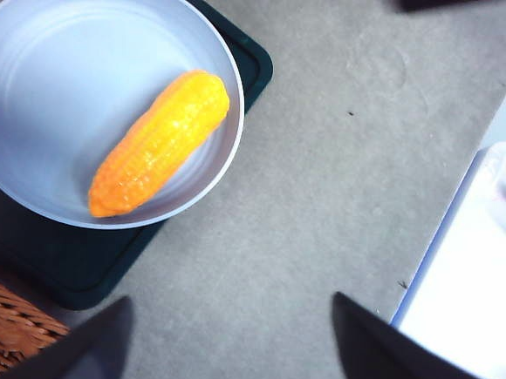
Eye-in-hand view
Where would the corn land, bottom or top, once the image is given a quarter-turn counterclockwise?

bottom

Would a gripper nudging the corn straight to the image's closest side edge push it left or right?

left

